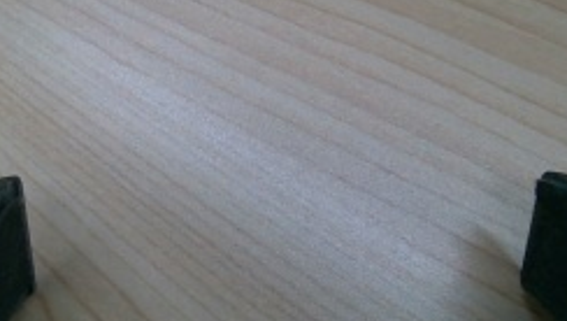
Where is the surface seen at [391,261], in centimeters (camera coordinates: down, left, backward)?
(2.0, -2.1, -10.1)

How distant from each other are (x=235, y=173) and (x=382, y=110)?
36mm

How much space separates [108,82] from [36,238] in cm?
3.9

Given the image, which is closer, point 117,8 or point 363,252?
point 363,252

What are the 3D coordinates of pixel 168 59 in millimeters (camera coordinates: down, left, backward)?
(-24, 27, -117)

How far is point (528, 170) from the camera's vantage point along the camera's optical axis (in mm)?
112

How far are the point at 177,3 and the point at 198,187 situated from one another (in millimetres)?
51

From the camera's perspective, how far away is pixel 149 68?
0.115 meters

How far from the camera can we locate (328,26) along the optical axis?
125mm

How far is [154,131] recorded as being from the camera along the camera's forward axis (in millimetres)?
109

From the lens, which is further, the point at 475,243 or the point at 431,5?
the point at 431,5

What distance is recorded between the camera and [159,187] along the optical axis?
0.103 meters

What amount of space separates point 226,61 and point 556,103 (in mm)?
76

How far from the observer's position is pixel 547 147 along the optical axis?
0.379 feet

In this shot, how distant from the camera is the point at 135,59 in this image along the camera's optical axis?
116 mm

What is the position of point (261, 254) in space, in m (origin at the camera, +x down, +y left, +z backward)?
(0.018, 0.005, -0.099)

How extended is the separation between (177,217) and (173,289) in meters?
0.014

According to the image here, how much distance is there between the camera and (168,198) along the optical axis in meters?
0.102

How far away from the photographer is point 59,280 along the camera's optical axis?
0.304 feet

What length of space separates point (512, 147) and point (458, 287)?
3.5 cm
